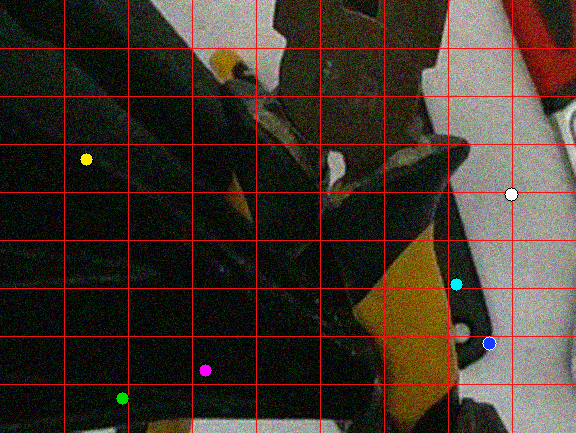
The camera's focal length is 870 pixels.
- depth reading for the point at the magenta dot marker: 121 mm.
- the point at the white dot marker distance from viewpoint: 314 mm.
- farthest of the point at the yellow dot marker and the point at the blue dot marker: The point at the blue dot marker.
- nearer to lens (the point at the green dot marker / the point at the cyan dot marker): The point at the green dot marker.
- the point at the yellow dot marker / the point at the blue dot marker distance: 232 mm.
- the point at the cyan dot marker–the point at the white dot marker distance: 39 mm.
